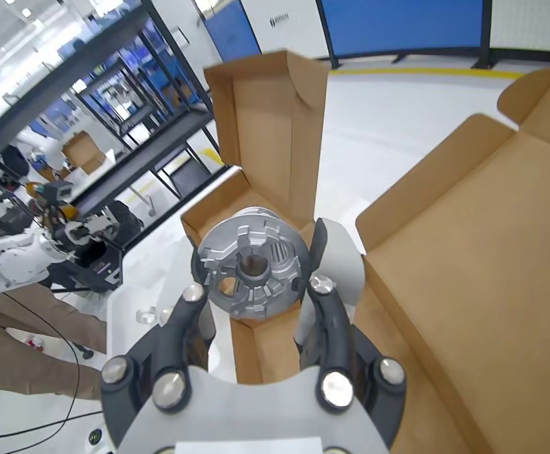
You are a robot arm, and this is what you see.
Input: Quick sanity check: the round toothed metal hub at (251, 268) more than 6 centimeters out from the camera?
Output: yes
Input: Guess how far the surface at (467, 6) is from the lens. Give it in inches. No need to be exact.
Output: Its depth is about 47 inches.
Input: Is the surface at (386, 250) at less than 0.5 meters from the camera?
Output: yes
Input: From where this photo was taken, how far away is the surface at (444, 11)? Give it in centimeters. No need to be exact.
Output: Around 130 centimeters.
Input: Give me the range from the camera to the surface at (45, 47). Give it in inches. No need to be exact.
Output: Around 120 inches.
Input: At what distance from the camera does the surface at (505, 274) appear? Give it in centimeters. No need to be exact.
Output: That's 18 centimeters.
